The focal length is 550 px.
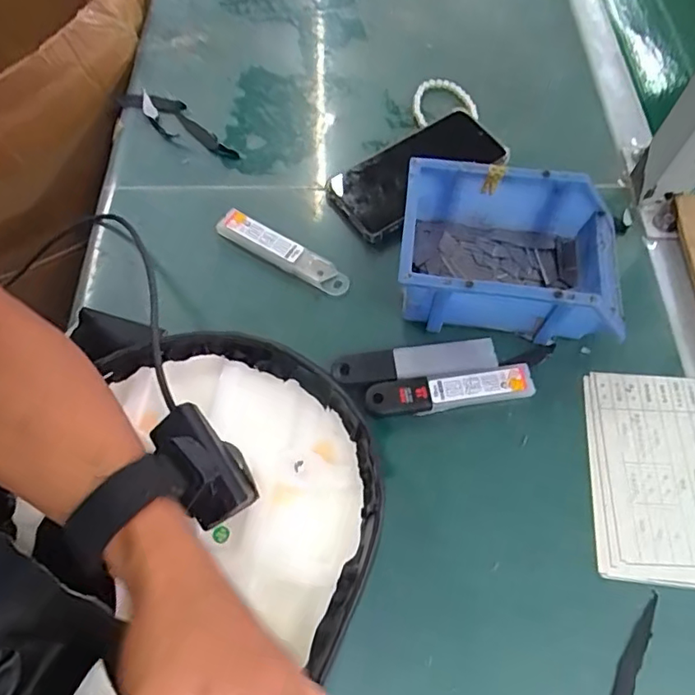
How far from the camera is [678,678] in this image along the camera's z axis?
13.66 inches

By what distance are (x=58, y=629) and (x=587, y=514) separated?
332mm

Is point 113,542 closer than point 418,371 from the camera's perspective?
Yes

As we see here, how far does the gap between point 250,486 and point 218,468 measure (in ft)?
0.088

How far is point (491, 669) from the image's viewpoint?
353mm

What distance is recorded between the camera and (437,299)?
0.405 metres

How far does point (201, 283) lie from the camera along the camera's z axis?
0.476 metres

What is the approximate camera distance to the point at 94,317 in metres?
0.450

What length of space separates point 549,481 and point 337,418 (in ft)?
0.533

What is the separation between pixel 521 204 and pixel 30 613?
0.424 m

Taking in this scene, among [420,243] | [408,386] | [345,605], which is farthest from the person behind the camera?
[420,243]

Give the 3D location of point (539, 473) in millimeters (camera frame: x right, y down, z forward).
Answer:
(140, 91, 401)

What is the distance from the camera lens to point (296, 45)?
0.592m

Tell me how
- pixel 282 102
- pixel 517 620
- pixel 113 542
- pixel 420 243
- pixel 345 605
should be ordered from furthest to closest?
pixel 282 102 → pixel 420 243 → pixel 517 620 → pixel 345 605 → pixel 113 542

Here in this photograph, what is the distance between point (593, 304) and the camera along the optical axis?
0.380 meters

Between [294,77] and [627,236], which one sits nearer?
[627,236]

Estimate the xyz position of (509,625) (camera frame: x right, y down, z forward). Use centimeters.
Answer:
(10.5, 18.0, 36.3)

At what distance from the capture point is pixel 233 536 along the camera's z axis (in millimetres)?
342

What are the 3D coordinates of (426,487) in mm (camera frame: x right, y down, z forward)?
(57, 100, 399)

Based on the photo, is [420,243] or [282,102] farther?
[282,102]

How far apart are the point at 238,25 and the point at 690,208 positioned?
512mm

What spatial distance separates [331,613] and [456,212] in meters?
0.327

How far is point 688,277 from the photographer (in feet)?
1.517
